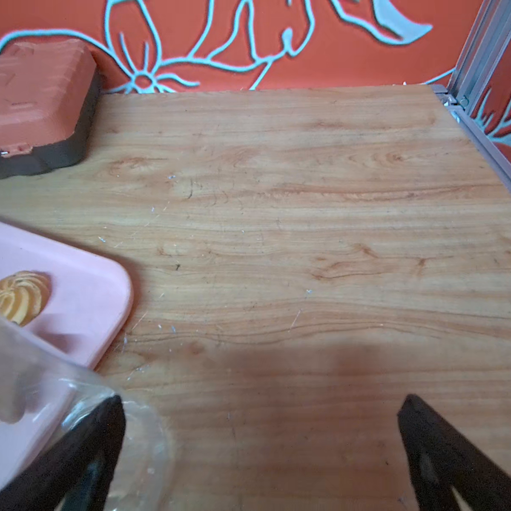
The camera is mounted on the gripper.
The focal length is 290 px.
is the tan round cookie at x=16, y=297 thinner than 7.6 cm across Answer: Yes
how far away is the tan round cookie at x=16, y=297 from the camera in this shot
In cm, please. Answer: 18.4 cm
